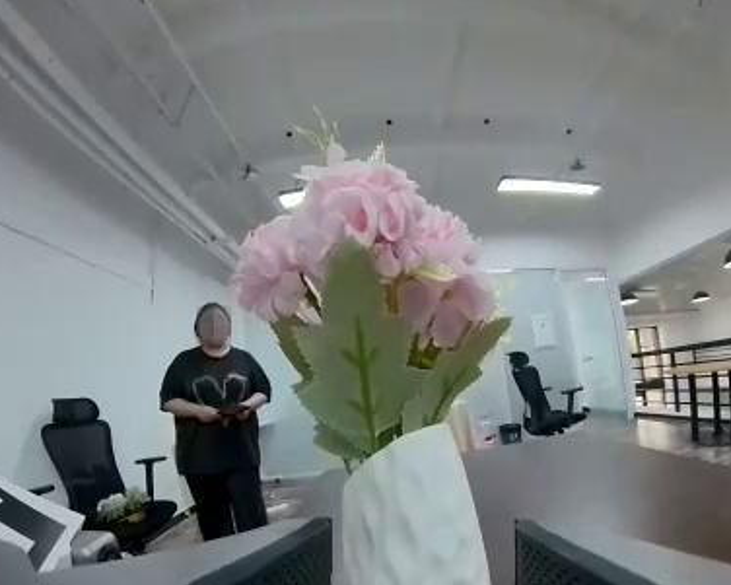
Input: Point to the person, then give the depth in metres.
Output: x=212, y=422, 1.33 meters
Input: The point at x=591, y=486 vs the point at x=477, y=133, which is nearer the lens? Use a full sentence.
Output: Between the point at x=591, y=486 and the point at x=477, y=133, the lens is nearest to the point at x=591, y=486.
